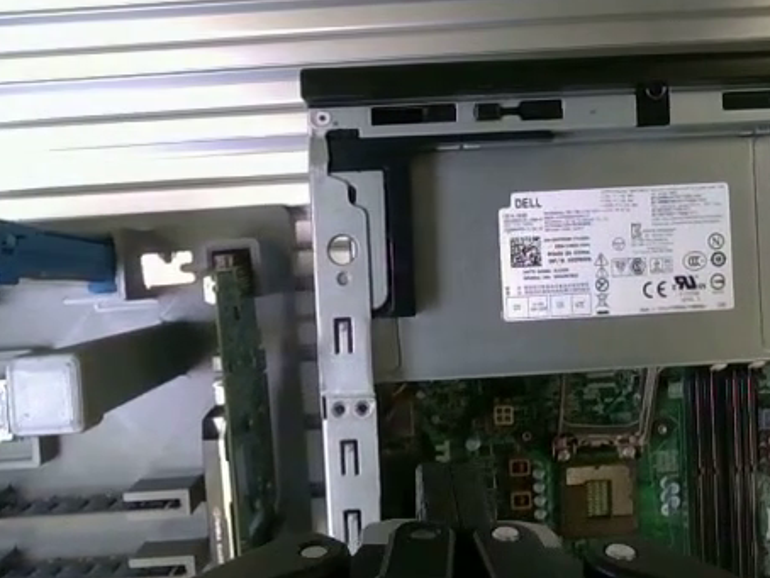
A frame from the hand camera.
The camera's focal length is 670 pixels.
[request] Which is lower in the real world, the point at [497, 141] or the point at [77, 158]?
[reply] Of the point at [497, 141] and the point at [77, 158], the point at [77, 158] is lower.
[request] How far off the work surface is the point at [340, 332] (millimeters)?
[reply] The point at [340, 332] is 167 millimeters above the work surface.
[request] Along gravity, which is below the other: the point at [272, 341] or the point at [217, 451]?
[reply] The one that's lower is the point at [272, 341].
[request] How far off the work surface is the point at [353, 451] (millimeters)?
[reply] Relative to the work surface, the height of the point at [353, 451] is 167 millimeters.
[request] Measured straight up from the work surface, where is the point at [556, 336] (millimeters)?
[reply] Measured up from the work surface, the point at [556, 336] is at 151 millimeters.
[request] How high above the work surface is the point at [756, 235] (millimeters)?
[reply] Measured up from the work surface, the point at [756, 235] is at 150 millimeters.
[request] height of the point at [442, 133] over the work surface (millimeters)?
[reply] Measured up from the work surface, the point at [442, 133] is at 162 millimeters.
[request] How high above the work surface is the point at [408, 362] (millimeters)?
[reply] The point at [408, 362] is 152 millimeters above the work surface.
